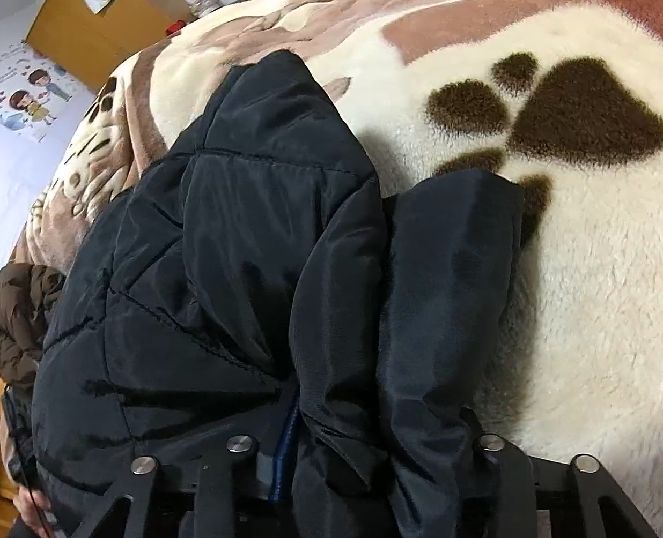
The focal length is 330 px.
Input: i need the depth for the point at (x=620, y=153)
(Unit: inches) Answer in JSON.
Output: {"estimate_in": 3.1}
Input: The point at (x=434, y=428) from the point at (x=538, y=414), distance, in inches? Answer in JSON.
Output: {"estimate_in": 1.5}
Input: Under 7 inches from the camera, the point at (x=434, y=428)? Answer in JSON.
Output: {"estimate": true}
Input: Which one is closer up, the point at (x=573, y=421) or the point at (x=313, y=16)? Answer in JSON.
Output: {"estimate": "point at (x=573, y=421)"}
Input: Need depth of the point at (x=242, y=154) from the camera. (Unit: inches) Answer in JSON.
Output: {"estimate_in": 5.1}
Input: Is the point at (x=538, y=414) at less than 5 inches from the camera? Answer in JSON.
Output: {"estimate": true}
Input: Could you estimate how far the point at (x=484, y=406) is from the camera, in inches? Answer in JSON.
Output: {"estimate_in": 3.6}
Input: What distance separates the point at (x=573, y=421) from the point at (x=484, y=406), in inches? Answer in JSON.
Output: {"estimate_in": 1.2}
